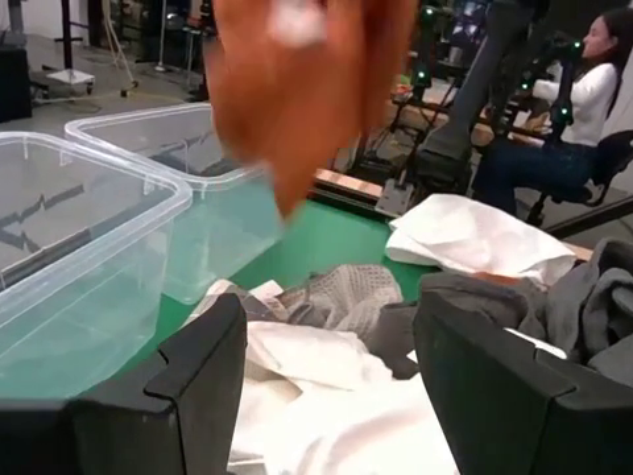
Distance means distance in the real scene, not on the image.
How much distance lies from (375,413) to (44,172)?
1.091 ft

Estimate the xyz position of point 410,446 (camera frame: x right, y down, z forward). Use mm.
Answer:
(44, 98, 202)

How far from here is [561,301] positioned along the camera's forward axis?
0.35 m

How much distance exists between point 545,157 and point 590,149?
0.20 metres

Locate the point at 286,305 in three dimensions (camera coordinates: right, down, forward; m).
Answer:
(-0.031, 0.069, 0.432)

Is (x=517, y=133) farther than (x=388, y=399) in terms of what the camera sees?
Yes

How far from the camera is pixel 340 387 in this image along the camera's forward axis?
0.25 meters

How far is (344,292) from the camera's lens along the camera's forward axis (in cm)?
48.4

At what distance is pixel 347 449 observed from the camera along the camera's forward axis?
7.92 inches

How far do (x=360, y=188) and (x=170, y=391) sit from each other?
2.635ft

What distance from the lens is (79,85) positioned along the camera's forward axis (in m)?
3.66

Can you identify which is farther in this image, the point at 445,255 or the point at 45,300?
the point at 445,255

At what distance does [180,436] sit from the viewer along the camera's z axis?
0.192 ft

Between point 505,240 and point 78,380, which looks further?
point 505,240

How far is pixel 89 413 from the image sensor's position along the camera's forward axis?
0.04 metres

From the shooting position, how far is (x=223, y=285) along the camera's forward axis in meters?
0.46

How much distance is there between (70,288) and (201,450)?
0.632ft

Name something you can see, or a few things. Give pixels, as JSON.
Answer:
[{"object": "seated person", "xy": [576, 98]}]
